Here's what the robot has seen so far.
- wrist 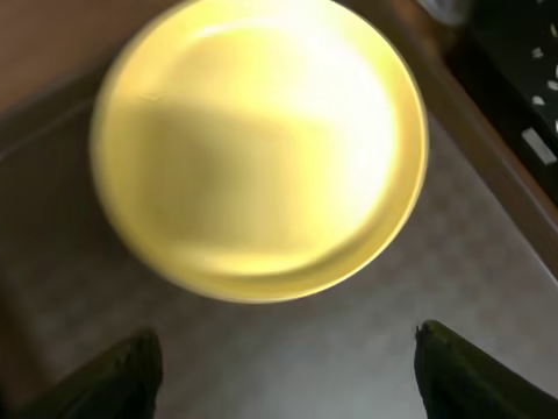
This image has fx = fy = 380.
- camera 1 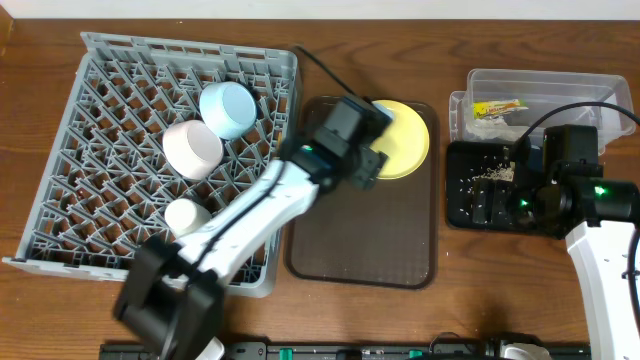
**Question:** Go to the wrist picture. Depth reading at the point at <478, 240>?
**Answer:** Approx. 8.9 inches

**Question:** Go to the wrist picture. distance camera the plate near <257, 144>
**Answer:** Approx. 9.0 inches

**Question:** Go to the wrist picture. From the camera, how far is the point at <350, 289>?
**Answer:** Approx. 8.7 inches

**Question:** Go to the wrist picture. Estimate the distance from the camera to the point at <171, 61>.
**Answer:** Approx. 8.8 inches

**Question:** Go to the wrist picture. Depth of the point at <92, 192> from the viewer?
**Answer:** Approx. 8.9 inches

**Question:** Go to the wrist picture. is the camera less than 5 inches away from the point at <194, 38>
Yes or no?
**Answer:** No

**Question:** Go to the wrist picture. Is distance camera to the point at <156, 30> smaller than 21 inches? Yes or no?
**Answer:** Yes

